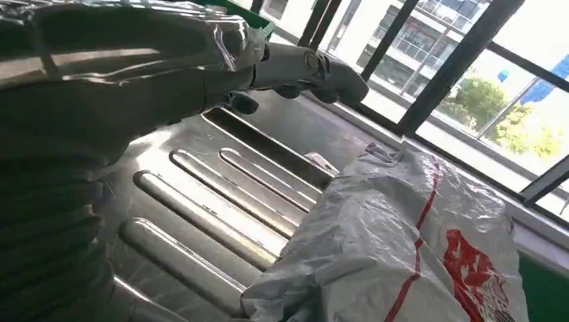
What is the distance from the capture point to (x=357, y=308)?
0.151 meters

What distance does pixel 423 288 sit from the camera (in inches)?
6.42
